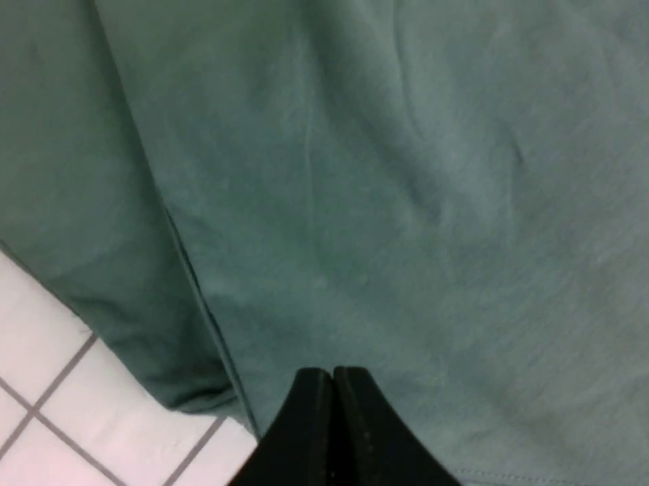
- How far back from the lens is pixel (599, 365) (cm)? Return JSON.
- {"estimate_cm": 18.1}
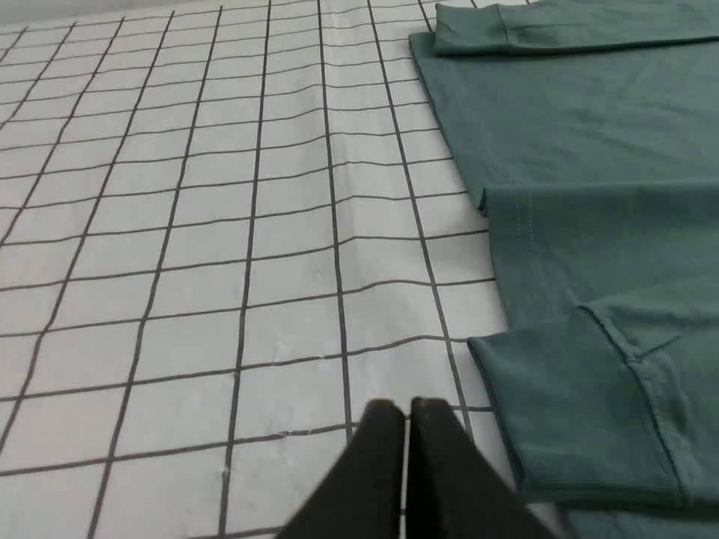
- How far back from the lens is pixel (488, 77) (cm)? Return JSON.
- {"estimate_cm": 50.0}
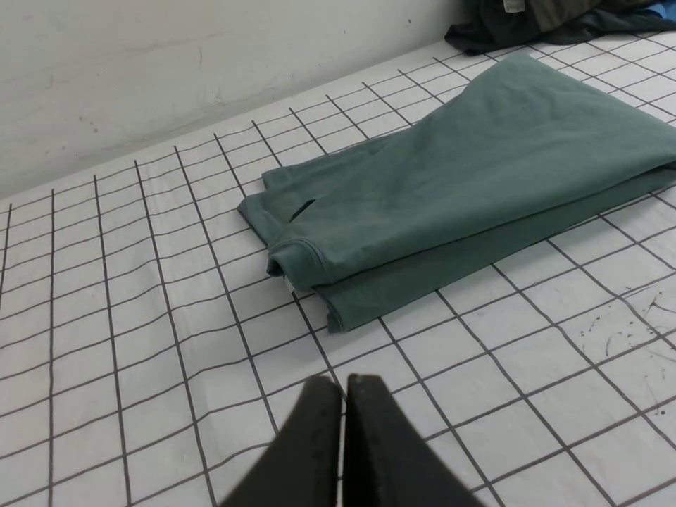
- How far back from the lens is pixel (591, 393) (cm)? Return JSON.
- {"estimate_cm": 37.4}
